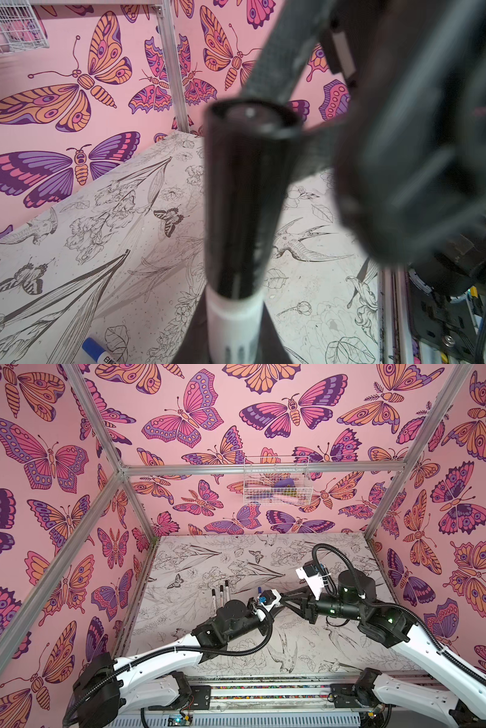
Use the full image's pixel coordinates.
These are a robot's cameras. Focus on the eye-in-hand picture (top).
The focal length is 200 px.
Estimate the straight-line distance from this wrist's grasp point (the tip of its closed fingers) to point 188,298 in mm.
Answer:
281

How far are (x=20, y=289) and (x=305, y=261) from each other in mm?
500

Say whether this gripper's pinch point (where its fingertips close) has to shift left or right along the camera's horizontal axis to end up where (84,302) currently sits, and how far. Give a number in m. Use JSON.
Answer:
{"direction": "left", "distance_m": 0.252}

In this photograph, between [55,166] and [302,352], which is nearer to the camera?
[302,352]

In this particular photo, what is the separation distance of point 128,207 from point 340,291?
0.475 meters

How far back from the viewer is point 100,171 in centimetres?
58.6

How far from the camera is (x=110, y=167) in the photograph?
24.02 inches

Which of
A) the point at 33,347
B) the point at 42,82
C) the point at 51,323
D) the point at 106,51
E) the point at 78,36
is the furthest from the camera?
the point at 106,51

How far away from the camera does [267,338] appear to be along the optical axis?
0.220 feet

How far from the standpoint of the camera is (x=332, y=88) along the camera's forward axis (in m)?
0.541

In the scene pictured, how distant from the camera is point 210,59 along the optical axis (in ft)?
2.132

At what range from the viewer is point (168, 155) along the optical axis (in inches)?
26.37

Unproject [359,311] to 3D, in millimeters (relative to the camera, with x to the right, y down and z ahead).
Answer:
(175, 183, 326)

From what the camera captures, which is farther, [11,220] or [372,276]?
[11,220]

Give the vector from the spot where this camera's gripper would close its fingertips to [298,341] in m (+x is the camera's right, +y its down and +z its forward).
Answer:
(0.083, 0.158, 0.200)

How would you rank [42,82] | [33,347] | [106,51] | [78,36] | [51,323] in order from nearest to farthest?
1. [33,347]
2. [51,323]
3. [42,82]
4. [78,36]
5. [106,51]

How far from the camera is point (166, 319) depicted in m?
0.308

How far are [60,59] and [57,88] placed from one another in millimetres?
63

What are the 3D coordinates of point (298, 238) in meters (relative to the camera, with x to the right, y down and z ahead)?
(0.109, 0.106, 0.423)

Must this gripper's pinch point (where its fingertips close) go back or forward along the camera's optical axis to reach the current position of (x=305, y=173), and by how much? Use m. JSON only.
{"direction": "back", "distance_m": 0.040}

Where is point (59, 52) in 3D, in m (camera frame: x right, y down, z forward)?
(-0.422, -0.280, 0.438)

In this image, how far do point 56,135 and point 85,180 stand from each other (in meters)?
0.132

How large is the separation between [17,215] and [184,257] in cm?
41.2

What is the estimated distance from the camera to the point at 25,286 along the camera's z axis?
0.339 metres

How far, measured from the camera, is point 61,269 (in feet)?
1.191

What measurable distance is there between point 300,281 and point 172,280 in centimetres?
22.1
